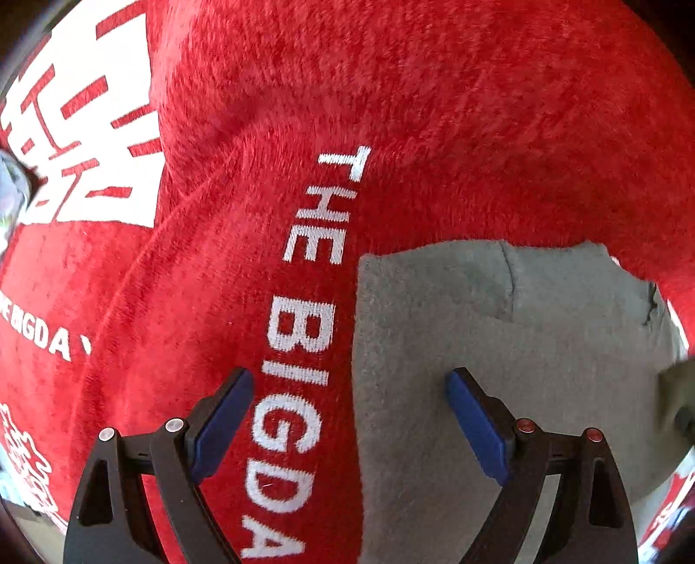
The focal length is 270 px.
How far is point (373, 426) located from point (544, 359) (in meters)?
0.10

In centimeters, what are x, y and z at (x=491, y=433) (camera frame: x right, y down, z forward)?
(4.6, 4.3, 6.6)

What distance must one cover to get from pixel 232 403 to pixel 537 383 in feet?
0.48

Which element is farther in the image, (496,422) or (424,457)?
(424,457)

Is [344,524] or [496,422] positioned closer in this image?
[496,422]

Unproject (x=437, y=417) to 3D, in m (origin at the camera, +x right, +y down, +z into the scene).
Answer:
(0.042, 0.056, 0.109)

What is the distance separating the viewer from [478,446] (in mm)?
74

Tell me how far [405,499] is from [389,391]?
0.183 feet

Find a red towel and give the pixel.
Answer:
[435,109]

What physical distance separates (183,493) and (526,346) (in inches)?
6.04

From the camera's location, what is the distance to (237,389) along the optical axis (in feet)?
0.31

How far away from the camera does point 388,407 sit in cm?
11.1

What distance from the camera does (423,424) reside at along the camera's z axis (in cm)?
10.8

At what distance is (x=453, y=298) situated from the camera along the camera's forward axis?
4.85 inches

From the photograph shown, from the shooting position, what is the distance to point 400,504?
0.309 ft

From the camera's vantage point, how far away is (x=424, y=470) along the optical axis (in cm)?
10.1

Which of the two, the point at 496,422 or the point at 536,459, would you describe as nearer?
the point at 536,459

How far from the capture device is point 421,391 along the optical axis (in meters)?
0.11

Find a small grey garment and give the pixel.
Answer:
(478, 313)
